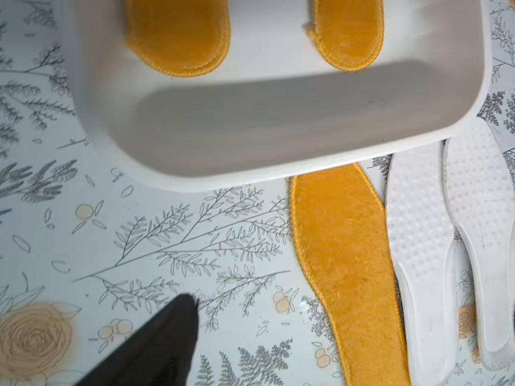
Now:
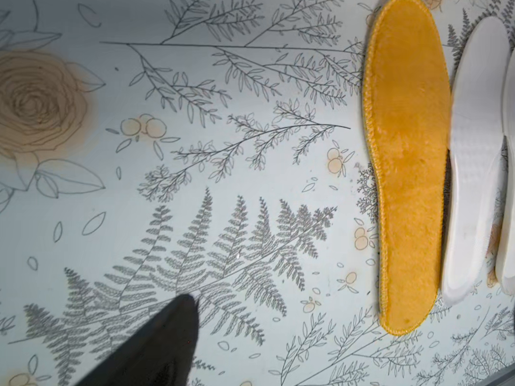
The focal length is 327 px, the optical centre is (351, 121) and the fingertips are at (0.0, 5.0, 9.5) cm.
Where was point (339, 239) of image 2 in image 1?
[300, 364]
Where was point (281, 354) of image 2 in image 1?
out of view
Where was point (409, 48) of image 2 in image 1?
[328, 190]
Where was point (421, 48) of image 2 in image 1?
[341, 185]
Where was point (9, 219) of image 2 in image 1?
out of view
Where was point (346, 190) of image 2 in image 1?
[298, 322]
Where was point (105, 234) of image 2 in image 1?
out of view
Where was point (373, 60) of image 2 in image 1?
[297, 212]
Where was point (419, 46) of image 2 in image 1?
[338, 185]
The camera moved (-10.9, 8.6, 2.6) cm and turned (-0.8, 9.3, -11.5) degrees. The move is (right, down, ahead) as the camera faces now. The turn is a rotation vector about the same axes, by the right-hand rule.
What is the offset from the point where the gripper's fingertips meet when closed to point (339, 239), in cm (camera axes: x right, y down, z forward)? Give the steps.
Match in image 1: (300, 364)
Lens distortion: small
With the camera's turn undone = (300, 364) rotated by (0.8, -9.3, 11.5) degrees = (195, 348)
Disparity in x = 195 - 339 = -144 px
Pixels from centre = 195 - 351 = -156 px
Depth = (focal length * move right - pixels from centre * move ahead) / disparity = (327 * (-10.9) - (-156) * 2.6) / (-144) = (-3564.3 - (-405.6)) / (-144) = -3158.7 / (-144) = 21.9 cm
Right of the camera: about -0.8 cm
Down from the camera: about 7.4 cm
Offset = (right, down, depth) - fingertips = (-0.8, 7.4, 21.9) - (0.0, 5.0, 9.5) = (-0.8, 2.4, 12.4) cm
Between the fingers? no
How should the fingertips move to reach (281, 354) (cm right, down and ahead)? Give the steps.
Match in image 1: out of view, so can't triangulate
Estimated depth: about 21.3 cm
Right of the camera: about -4.6 cm
Down from the camera: about 14.2 cm
Offset = (right, down, depth) - fingertips = (-4.6, 14.2, 21.3) - (0.0, 5.0, 9.5) = (-4.6, 9.2, 11.8) cm
Between the fingers? no
